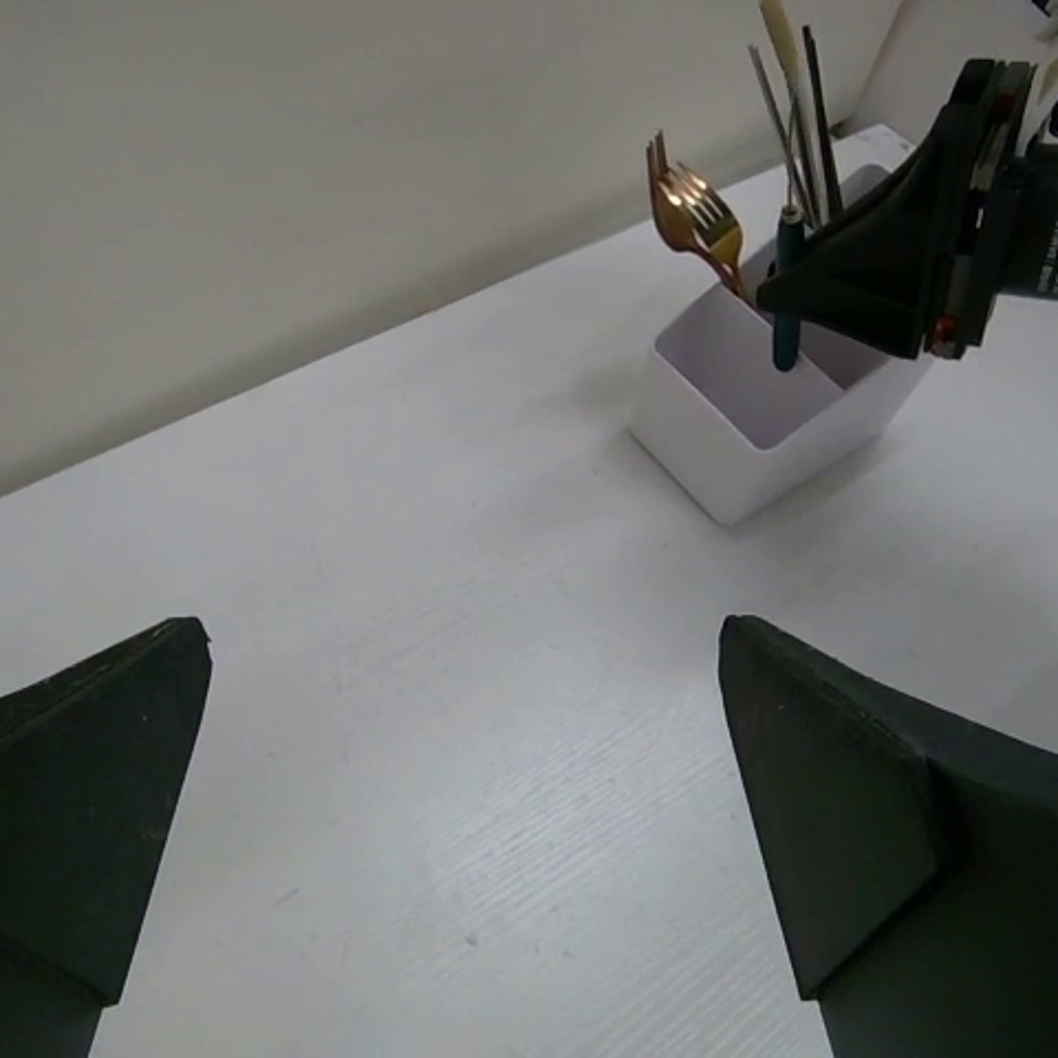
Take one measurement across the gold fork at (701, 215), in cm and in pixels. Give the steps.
Actual size ≈ 3.4 cm
Endpoints: (669, 246), (720, 198)
Size in the image = √((720 - 669)² + (246 - 198)²) = 70 px
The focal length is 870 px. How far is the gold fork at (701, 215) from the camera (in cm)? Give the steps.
Depth = focal length × actual size / size in the image = 870 × 3.4 / 70 = 42.3 cm
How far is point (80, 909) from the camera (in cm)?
10.5
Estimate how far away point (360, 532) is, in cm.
47.5
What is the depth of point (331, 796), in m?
0.40
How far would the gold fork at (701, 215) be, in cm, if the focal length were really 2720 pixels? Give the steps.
Depth = focal length × actual size / size in the image = 2720 × 3.4 / 70 = 132.1 cm
